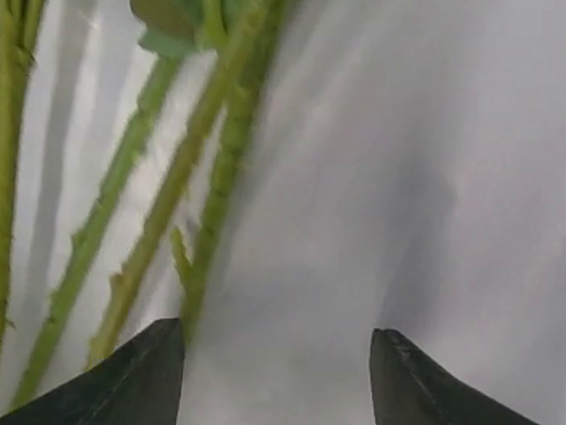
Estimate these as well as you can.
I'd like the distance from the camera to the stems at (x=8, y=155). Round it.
6in

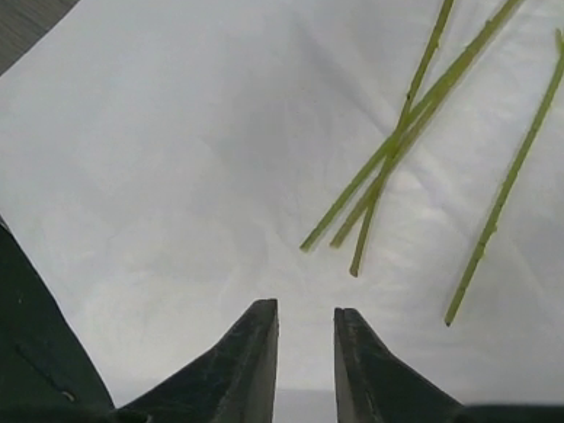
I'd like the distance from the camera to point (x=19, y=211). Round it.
17in

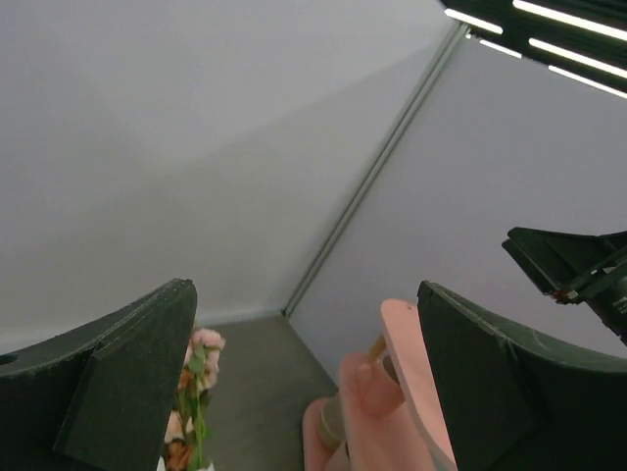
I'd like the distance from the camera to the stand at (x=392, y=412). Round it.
30in

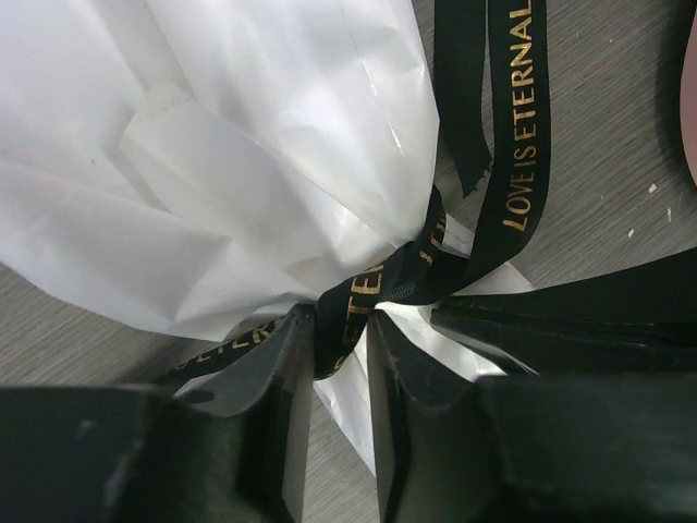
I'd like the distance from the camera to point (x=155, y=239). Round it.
5in

